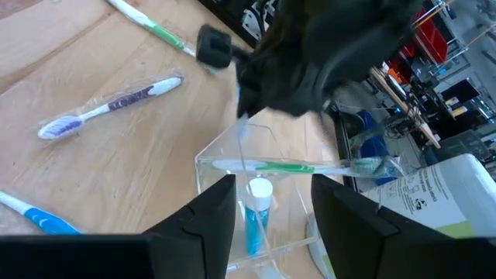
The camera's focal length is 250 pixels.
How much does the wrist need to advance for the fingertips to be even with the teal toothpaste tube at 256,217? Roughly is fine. Something like 9cm.
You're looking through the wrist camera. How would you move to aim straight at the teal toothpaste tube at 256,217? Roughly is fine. Adjust 0cm to the left and 9cm down.
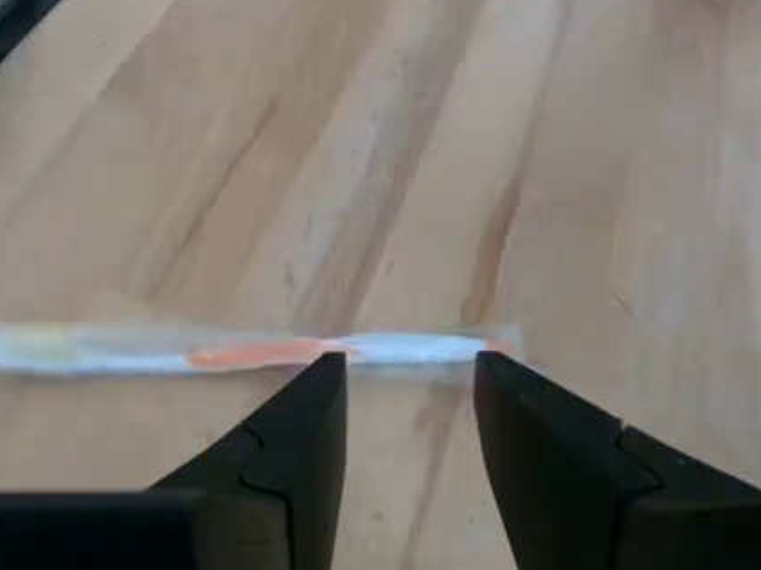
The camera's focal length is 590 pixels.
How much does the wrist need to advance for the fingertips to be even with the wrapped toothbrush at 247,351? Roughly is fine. Something like 9cm.
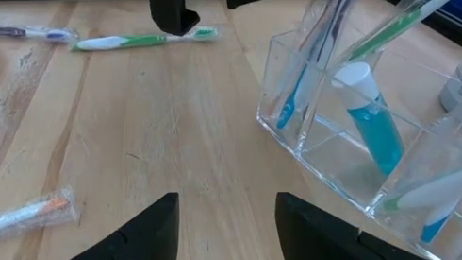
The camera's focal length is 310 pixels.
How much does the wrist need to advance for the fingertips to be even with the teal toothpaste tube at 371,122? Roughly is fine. Something like 9cm.
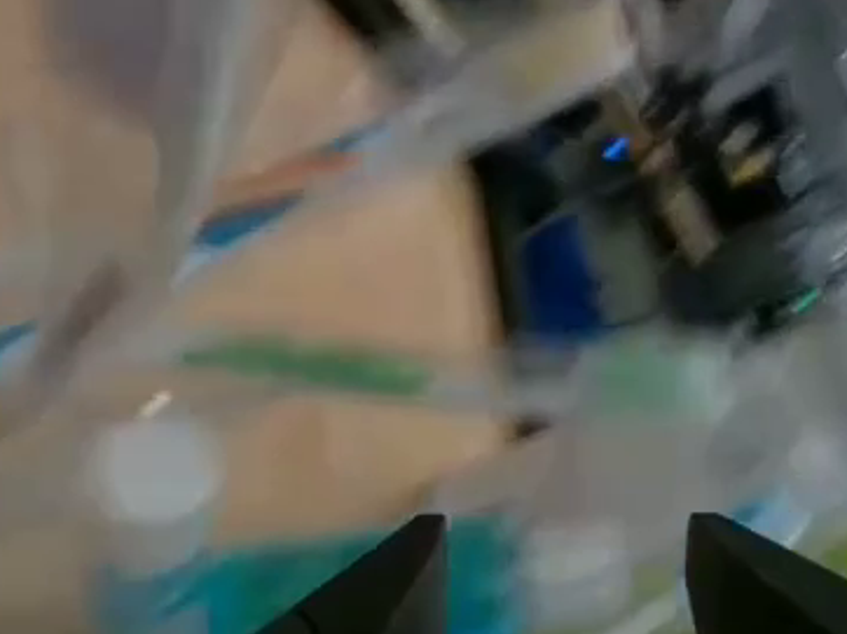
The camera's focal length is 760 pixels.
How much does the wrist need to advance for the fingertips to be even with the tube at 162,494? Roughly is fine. Something like 11cm.
